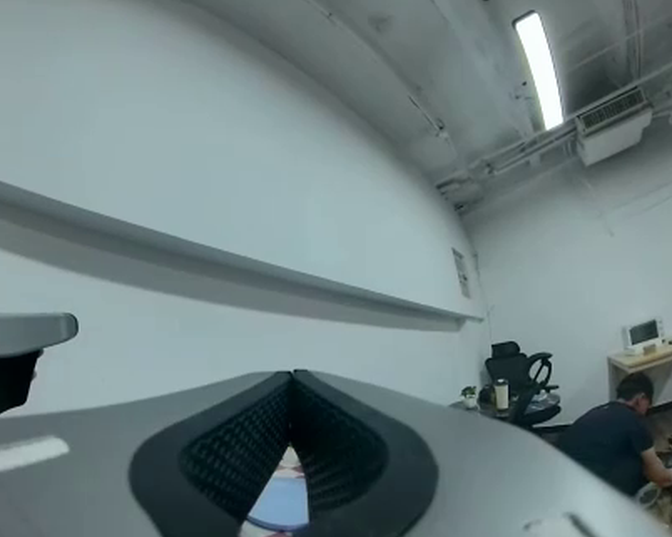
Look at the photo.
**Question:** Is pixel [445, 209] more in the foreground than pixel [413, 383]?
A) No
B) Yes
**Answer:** A) No

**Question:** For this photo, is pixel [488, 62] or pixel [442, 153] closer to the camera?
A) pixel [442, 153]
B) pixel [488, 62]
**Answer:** B) pixel [488, 62]

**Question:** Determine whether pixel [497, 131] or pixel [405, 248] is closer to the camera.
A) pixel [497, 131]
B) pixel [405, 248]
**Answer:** B) pixel [405, 248]

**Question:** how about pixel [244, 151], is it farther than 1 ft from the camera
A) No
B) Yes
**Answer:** B) Yes

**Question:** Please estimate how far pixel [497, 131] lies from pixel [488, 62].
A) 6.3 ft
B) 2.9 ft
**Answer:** B) 2.9 ft

